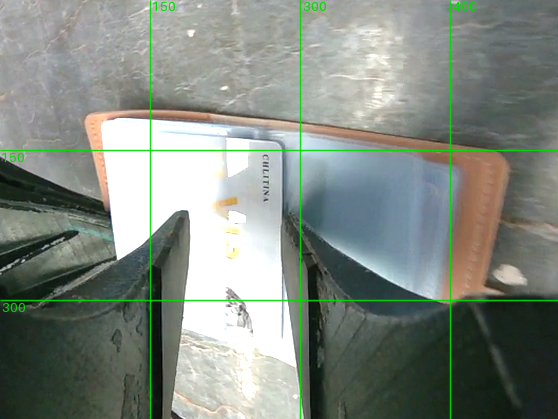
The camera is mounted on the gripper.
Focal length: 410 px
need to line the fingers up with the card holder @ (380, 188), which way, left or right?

Right

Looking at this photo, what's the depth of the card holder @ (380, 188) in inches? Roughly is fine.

5 in

